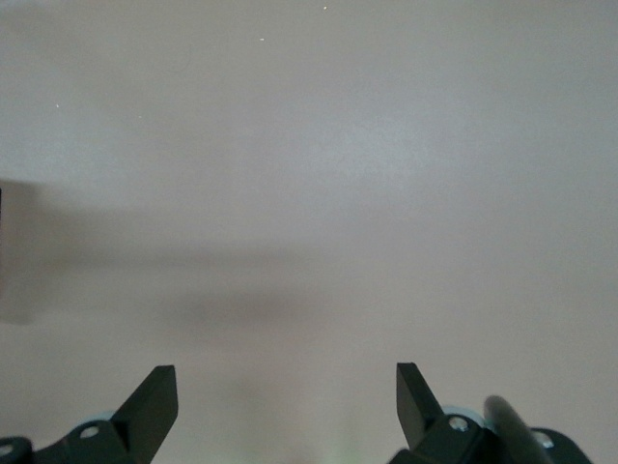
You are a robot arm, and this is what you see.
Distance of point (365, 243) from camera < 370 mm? No.
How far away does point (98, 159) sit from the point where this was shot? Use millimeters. 641
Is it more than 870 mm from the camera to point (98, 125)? No.
